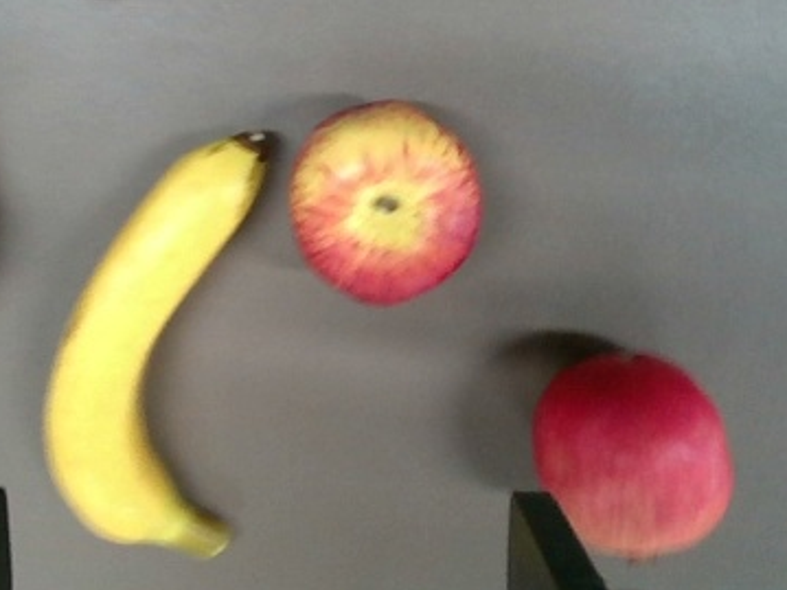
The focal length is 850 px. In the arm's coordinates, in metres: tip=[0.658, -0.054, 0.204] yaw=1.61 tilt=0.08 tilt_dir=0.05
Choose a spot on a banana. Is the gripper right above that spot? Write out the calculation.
Banana: at (139, 336)
Spot straight below the gripper: (287, 279)
Offset right in the image ≈ -0.059 m
Offset up in the image ≈ -0.014 m
Image right, in the arm's axes = (cos(yaw), sin(yaw)) = (cos(1.61), sin(1.61)) = (-0.039, 0.999)
Image up, in the arm's axes = (-sin(yaw), cos(yaw)) = (-0.999, -0.039)
Move = offset right · image right + offset up · image up = -0.059 · (-0.039, 0.999) + (-0.014) · (-0.999, -0.039) = (0.016, -0.058) m
Goal = tip + move = (0.658, -0.054) + (0.016, -0.058) = (0.674, -0.112) m
Distance to move = √(0.016² + (-0.058)²) = 0.060 m
Lined up (within 0.02 m)? 0.060 ≥ 0.02, so no
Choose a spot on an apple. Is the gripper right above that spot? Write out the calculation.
Apple: at (386, 202)
Spot straight below the gripper: (287, 279)
Offset right in the image ≈ 0.037 m
Offset up in the image ≈ 0.044 m
Image right, in the arm's axes = (cos(yaw), sin(yaw)) = (cos(1.61), sin(1.61)) = (-0.039, 0.999)
Image up, in the arm's axes = (-sin(yaw), cos(yaw)) = (-0.999, -0.039)
Move = offset right · image right + offset up · image up = 0.037 · (-0.039, 0.999) + 0.044 · (-0.999, -0.039) = (-0.045, 0.035) m
Goal = tip + move = (0.658, -0.054) + (-0.045, 0.035) = (0.613, -0.019) m
Distance to move = √((-0.045)² + 0.035²) = 0.057 m
Lined up (within 0.02 m)? 0.057 ≥ 0.02, so no
